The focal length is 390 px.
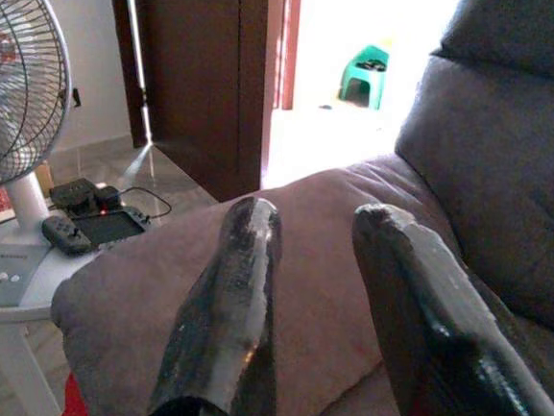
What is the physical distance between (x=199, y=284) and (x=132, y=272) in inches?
13.93

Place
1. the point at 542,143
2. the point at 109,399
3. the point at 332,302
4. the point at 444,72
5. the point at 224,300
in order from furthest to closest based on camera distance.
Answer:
the point at 444,72 → the point at 542,143 → the point at 332,302 → the point at 109,399 → the point at 224,300

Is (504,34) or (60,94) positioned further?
(504,34)

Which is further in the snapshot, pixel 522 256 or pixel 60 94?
pixel 522 256

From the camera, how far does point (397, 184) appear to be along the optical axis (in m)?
0.618

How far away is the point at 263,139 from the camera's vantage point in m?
1.156

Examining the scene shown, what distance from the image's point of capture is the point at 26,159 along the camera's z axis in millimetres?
496

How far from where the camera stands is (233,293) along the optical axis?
0.062 m

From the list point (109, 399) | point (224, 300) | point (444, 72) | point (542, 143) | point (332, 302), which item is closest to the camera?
point (224, 300)

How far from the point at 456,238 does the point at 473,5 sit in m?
0.359

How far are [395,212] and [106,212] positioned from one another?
2.559 ft

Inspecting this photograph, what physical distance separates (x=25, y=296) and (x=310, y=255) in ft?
1.564

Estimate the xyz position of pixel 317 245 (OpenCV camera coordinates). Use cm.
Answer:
(4.8, 4.5, 46.7)

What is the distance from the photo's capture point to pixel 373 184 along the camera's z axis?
60.4 centimetres

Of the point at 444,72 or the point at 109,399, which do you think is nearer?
the point at 109,399

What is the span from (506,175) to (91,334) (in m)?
0.563

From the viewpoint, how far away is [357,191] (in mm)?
578

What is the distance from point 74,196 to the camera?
84.0 cm

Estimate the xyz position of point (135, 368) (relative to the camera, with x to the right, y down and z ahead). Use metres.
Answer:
(-0.123, 0.139, 0.332)

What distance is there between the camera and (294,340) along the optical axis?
1.281 ft

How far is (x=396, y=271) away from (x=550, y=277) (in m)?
0.583

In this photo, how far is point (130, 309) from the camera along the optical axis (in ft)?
1.179

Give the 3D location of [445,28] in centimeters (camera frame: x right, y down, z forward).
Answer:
(28.2, -30.1, 64.9)
